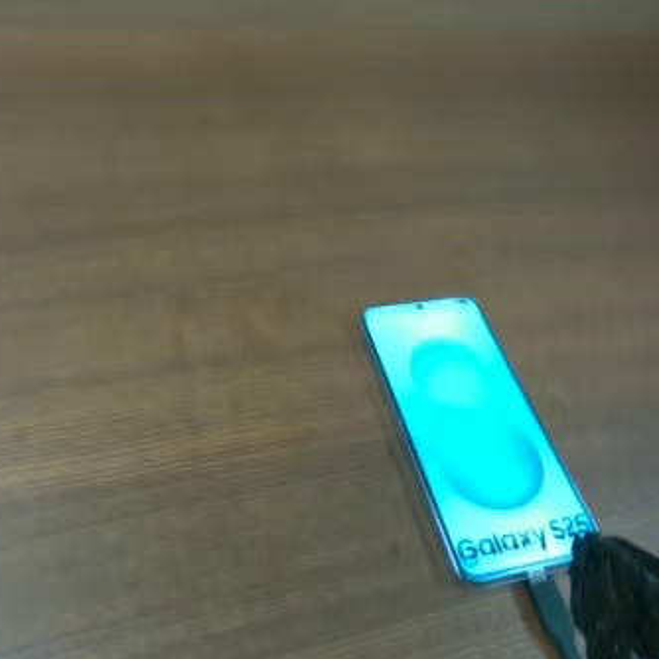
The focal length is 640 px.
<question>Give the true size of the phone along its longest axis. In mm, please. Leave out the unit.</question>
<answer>147</answer>
